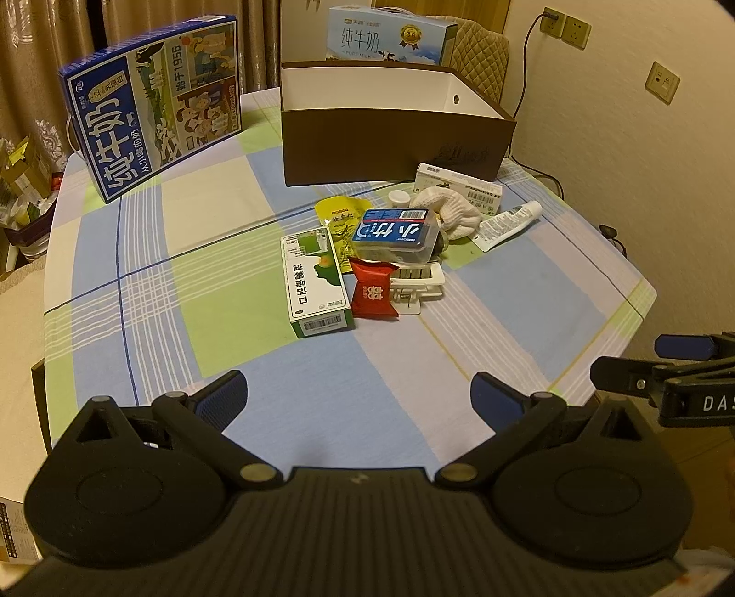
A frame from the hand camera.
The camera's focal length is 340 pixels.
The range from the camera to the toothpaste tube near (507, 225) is 43.5 centimetres.
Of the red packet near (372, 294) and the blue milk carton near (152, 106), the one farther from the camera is the blue milk carton.
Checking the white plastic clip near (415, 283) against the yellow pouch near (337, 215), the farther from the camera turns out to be the yellow pouch.
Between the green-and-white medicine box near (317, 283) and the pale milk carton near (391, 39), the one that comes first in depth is the green-and-white medicine box.
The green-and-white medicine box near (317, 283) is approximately 5.5 centimetres in width.
